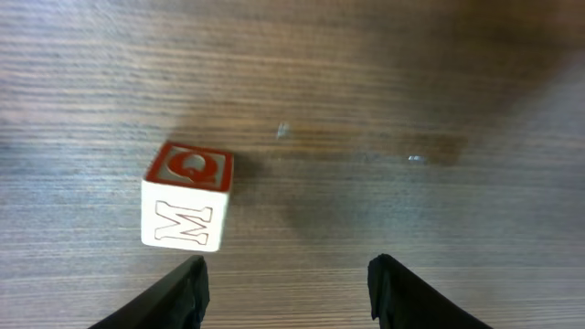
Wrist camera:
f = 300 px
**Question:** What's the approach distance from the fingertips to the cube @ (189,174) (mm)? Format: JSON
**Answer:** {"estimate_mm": 26}

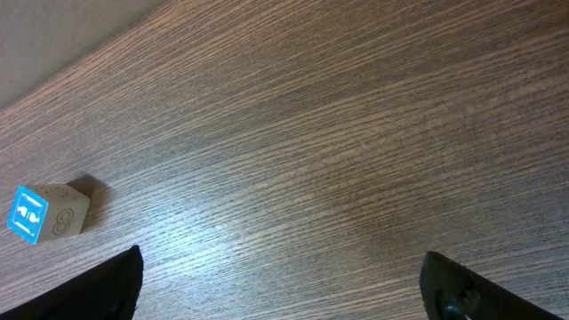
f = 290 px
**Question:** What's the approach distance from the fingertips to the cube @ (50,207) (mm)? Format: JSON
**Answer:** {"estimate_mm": 76}

